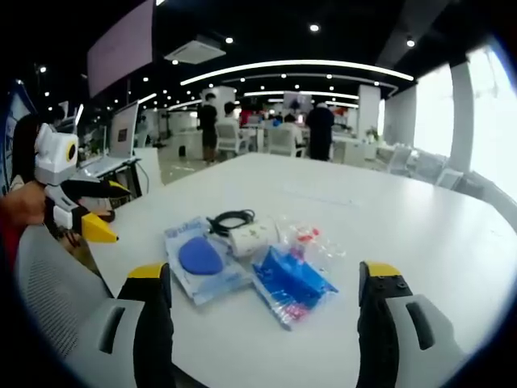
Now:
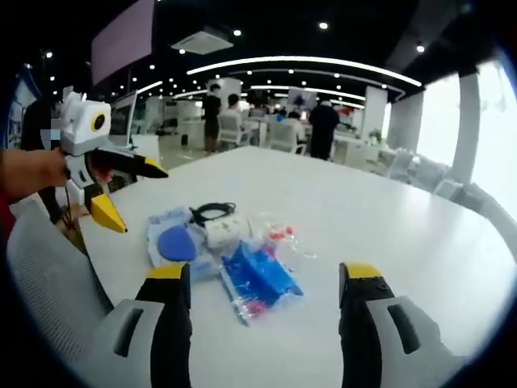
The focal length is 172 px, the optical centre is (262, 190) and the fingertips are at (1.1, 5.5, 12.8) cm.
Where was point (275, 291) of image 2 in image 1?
[315, 291]
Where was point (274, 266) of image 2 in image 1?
[305, 268]
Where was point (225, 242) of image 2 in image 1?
[254, 250]
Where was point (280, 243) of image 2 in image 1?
[308, 245]
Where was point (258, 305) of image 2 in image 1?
[297, 309]
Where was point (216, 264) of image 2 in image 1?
[247, 273]
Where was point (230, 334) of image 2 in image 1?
[271, 340]
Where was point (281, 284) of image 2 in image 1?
[316, 285]
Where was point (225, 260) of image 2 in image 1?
[256, 268]
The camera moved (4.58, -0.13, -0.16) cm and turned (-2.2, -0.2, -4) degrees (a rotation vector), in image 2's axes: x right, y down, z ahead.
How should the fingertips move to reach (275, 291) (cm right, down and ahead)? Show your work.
Match in image 1: (315, 291)
Lens distortion: too large to triangulate
Depth ≈ 19.9 cm
Right of the camera ≈ 1.8 cm
Down from the camera ≈ 13.4 cm
From the fingertips = (right, down, depth) - fingertips = (1.8, 13.4, 19.9) - (1.1, 5.5, 12.8) = (0.7, 7.9, 7.1) cm
Between the fingers? no
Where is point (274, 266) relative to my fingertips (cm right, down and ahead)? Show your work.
Match in image 1: (305, 268)
Lens distortion: too large to triangulate
Depth ≈ 27.6 cm
Right of the camera ≈ 2.1 cm
Down from the camera ≈ 13.1 cm
From the fingertips = (right, down, depth) - fingertips = (2.1, 13.1, 27.6) - (1.1, 5.5, 12.8) = (1.0, 7.6, 14.8) cm
Between the fingers? no
